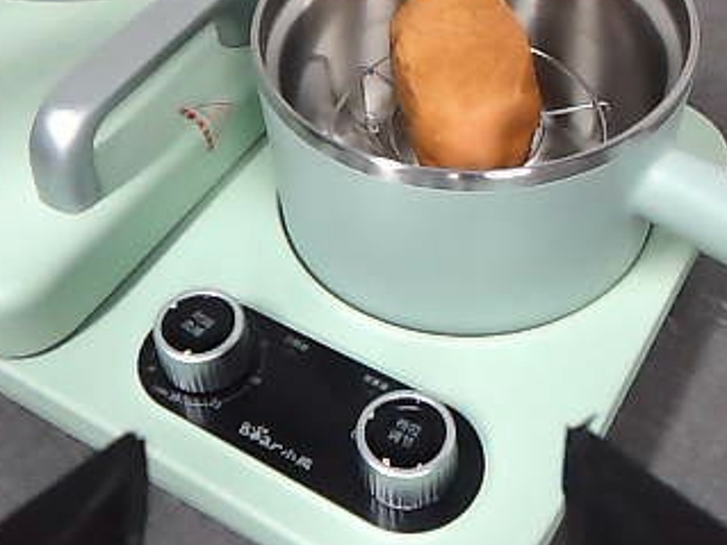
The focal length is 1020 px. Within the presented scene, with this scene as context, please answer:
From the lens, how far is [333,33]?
40.1cm

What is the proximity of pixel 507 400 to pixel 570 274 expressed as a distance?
50 millimetres

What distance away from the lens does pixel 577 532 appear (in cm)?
11.2

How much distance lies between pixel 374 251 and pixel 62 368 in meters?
0.125

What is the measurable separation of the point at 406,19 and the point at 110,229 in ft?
0.446

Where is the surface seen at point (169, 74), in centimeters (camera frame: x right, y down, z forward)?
(-8.0, -8.2, 41.9)

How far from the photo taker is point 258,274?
0.404 meters

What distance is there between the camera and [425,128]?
0.358 meters

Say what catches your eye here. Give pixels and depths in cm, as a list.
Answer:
- potato [466,69]: 35.2 cm
- control dials [404,452]: 33.2 cm

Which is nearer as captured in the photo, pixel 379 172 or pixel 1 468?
pixel 379 172

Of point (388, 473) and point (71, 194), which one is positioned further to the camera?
point (71, 194)

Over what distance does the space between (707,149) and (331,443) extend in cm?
20.3

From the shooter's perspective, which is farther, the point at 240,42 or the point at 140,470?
the point at 240,42

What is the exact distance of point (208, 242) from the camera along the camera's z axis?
1.362ft

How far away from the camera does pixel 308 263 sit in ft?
1.317

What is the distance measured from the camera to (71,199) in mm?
380

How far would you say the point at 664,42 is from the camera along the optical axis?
35.9cm

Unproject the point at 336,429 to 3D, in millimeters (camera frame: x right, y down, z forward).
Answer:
(-9, 54, 357)
